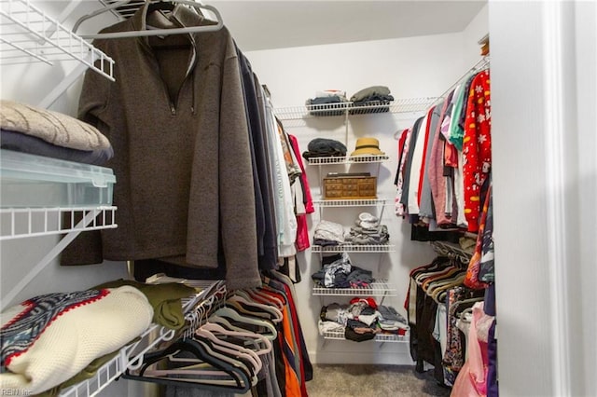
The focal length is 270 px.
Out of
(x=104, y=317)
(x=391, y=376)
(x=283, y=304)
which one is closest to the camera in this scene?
(x=104, y=317)

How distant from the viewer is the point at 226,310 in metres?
1.18

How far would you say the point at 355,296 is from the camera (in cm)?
220

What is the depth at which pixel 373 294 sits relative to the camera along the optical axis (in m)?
2.00

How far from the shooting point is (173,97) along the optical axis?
33.9 inches

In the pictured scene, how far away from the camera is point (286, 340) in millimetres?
1312

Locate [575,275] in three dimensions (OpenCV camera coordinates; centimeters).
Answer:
(31, 9, 31)

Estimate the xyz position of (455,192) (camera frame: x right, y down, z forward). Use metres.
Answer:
(0.74, -0.03, 1.28)

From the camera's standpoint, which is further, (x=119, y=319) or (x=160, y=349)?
(x=160, y=349)

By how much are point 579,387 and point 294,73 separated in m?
2.40

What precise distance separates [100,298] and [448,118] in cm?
151

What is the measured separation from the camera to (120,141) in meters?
0.83

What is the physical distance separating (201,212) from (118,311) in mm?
280

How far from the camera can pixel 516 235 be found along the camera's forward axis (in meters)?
0.39

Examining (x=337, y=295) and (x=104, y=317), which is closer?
(x=104, y=317)

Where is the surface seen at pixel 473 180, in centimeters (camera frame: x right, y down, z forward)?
(69, -7, 108)

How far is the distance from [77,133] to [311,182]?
192 cm

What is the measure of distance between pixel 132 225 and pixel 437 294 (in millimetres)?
1627

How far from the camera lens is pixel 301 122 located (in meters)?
2.30

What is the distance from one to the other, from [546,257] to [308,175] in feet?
6.61

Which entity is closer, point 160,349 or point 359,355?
point 160,349

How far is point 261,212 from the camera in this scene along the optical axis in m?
0.82

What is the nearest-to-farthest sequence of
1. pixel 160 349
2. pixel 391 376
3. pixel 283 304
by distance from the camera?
pixel 160 349 < pixel 283 304 < pixel 391 376
